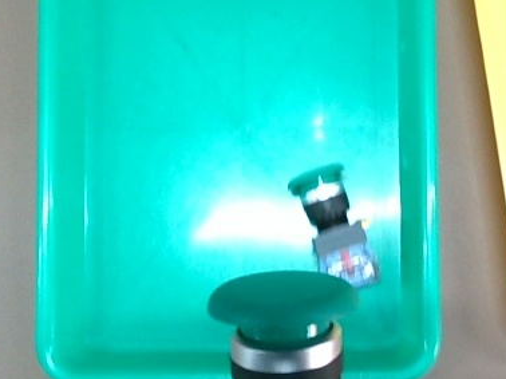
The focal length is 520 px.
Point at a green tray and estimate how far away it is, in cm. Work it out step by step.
Location: (222, 60)
Endpoints: (40, 156), (435, 156)
Apparent size = 435 - 40 = 395 px
Real size ≈ 24.6 cm
Distance from the camera = focal length · real size / apparent size = 520 · 24.6 / 395 = 32.4 cm
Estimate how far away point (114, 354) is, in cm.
33.7
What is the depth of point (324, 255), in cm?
31.9
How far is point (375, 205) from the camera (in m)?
0.349
